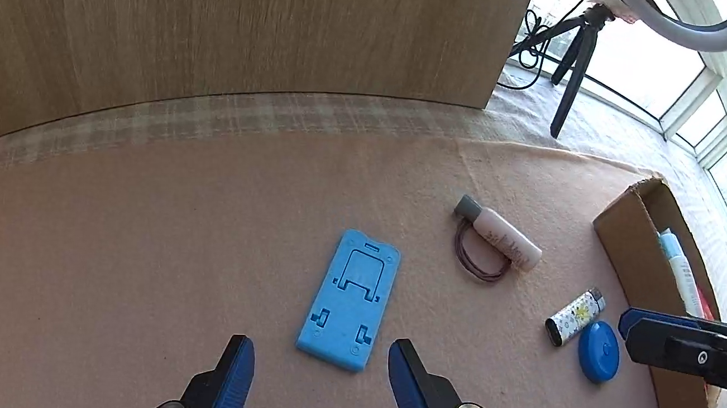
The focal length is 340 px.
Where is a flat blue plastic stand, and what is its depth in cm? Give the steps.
Pixel: (350, 300)
Opposite edges: (320, 287), (383, 313)
Size in pixels = sqrt((383 - 320)**2 + (313 - 287)**2) = 68 px
Real size ~ 3.7 cm
Distance = focal length * real size / size in pixels = 340 * 3.7 / 68 = 18.5 cm
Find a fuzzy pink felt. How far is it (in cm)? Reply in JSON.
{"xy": [95, 292], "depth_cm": 15.9}
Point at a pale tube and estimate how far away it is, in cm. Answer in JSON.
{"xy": [500, 239], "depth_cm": 21.2}
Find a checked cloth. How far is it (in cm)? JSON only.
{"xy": [230, 119], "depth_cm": 23.3}
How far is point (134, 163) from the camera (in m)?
0.20
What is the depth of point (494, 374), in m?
0.18
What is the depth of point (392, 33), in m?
0.23
